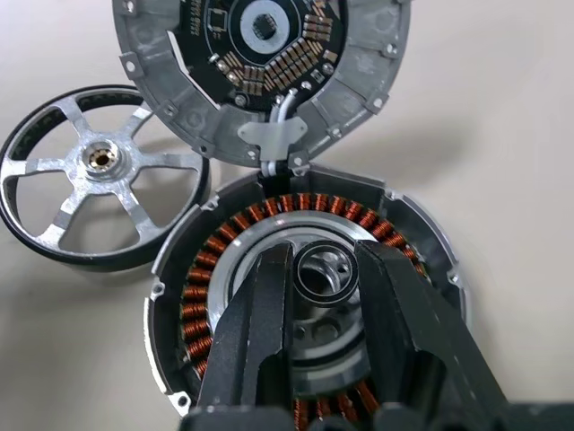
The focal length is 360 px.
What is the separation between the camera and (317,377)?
0.096 metres

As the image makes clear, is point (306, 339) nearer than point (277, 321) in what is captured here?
No

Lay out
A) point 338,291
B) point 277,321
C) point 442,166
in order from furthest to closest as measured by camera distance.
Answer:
1. point 442,166
2. point 338,291
3. point 277,321

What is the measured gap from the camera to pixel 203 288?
0.116 m

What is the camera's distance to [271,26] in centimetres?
11.5

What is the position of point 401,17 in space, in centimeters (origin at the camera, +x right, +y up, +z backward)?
(3.8, 6.3, -11.2)

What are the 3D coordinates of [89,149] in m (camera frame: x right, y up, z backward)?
(-0.078, 0.026, -0.142)

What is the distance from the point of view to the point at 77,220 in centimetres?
16.6

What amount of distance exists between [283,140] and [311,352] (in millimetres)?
70

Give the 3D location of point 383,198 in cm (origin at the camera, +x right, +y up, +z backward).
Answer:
(3.5, 0.5, -12.4)

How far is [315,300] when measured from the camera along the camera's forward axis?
9.8cm

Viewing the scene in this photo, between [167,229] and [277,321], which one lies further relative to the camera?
[167,229]

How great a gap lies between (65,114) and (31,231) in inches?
2.34

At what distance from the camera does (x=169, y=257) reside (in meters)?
0.114

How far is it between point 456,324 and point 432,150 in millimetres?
122

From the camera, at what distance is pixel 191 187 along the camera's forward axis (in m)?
0.169

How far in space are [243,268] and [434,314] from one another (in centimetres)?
6.3

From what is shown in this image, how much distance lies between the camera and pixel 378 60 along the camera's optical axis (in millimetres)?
117

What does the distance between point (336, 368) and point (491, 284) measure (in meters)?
0.073

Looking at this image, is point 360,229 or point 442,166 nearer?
point 360,229

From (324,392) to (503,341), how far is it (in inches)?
2.68

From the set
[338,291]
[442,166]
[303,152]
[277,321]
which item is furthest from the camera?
[442,166]

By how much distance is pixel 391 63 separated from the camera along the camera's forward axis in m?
0.118
